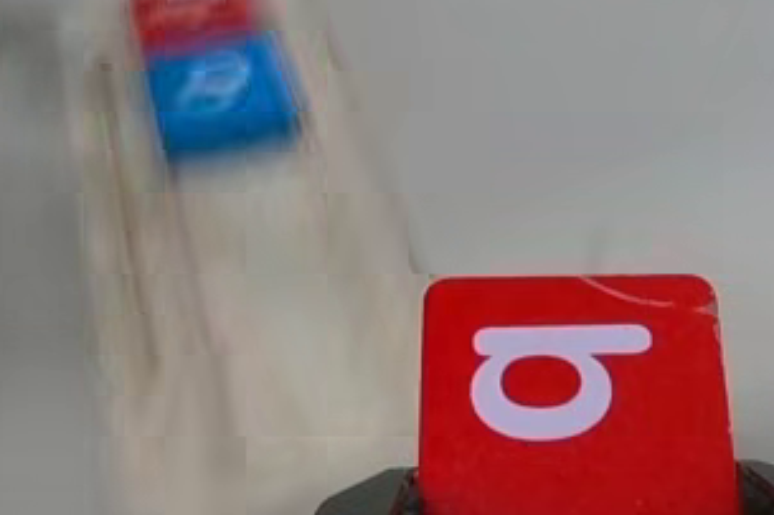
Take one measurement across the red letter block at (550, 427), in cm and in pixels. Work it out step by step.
True size: about 3.0 cm
Endpoints: (422, 427), (729, 427)
Apparent size = 729 - 422 = 307 px
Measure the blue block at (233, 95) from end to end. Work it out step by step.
True size: about 3.2 cm
Endpoints: (153, 111), (290, 84)
Apparent size = sqrt((290 - 153)^2 + (111 - 84)^2) = 140 px
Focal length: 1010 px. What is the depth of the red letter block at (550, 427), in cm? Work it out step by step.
Distance from the camera = focal length * true size / apparent size = 1010 * 3.0 / 307 = 9.9 cm
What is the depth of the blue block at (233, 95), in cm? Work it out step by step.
Distance from the camera = focal length * true size / apparent size = 1010 * 3.2 / 140 = 23.1 cm
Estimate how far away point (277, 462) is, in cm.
18.8
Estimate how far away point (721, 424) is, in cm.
9.8
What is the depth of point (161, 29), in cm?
24.7
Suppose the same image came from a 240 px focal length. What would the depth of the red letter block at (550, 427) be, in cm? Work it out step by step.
Distance from the camera = focal length * true size / apparent size = 240 * 3.0 / 307 = 2.3 cm
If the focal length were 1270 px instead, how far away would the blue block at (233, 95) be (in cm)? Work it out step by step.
Distance from the camera = focal length * true size / apparent size = 1270 * 3.2 / 140 = 29.0 cm
